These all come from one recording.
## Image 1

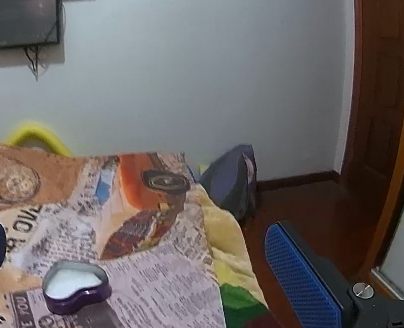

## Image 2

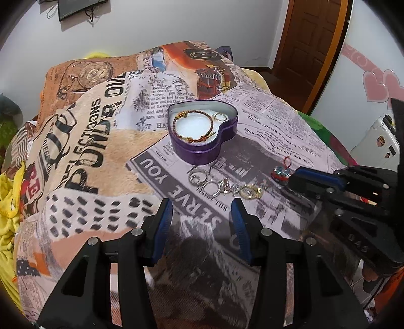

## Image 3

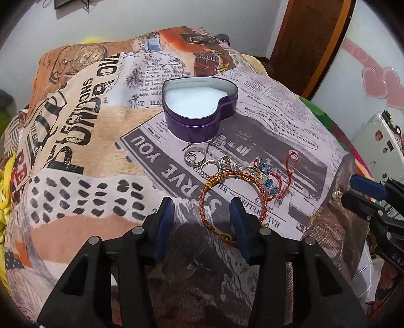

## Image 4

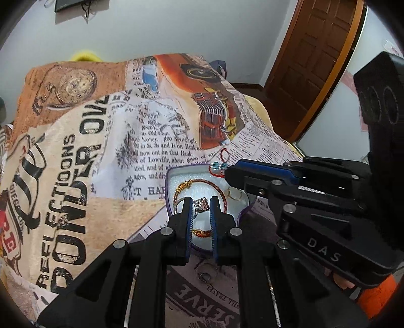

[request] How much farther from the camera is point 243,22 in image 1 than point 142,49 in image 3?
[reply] 1.18m.
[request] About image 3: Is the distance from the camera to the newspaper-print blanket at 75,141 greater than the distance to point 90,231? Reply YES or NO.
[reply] YES.
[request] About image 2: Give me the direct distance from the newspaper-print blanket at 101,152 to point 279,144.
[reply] 0.25m.
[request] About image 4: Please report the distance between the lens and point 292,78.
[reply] 1.40m.
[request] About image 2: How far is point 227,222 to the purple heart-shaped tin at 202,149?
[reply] 0.08m.
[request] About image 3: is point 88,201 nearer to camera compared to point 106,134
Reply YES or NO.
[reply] YES.
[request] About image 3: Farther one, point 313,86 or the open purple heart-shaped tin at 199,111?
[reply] Point 313,86.
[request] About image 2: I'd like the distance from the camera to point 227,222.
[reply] 0.14m.
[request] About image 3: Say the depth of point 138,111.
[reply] 0.19m.
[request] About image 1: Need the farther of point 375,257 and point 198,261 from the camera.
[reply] Point 375,257.
